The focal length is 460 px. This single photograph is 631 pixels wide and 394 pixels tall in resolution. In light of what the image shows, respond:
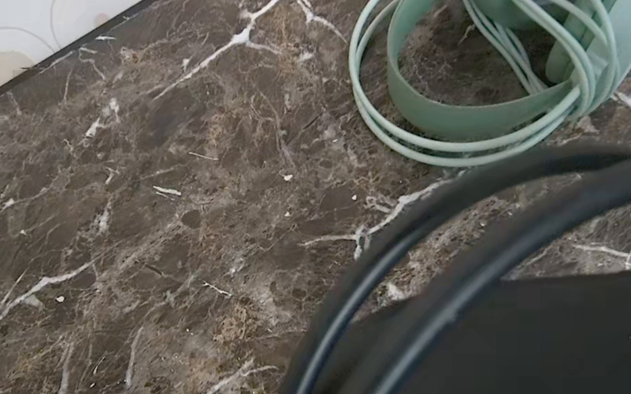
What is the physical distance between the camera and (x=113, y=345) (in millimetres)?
333

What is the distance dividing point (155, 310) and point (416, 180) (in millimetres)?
225

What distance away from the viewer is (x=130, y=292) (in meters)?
0.350

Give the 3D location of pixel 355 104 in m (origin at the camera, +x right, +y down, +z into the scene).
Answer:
(0.031, -0.073, 0.411)

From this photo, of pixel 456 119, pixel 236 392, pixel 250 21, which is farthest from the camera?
pixel 250 21

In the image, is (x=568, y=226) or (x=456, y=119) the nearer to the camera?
(x=568, y=226)

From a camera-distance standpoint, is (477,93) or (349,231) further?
(477,93)

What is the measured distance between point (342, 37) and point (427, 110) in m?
0.126

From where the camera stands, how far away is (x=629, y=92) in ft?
1.322

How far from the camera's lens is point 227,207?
1.238ft

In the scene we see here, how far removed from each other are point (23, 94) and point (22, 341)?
230mm

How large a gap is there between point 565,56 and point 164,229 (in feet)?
1.047

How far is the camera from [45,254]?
367 mm

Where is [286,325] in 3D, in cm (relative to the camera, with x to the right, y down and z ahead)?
(-2.3, 8.9, 33.6)

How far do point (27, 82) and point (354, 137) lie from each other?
12.79 inches

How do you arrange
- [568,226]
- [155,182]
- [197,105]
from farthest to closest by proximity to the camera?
[197,105] > [155,182] > [568,226]

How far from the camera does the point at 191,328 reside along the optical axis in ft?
1.105

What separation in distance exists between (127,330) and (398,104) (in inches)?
10.65

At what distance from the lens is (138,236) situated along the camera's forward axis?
0.370m

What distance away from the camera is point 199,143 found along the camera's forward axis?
0.404m

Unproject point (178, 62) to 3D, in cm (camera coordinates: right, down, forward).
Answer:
(-13.3, -11.8, 44.2)

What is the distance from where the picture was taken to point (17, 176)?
15.72 inches

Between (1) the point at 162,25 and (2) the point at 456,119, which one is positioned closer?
(2) the point at 456,119
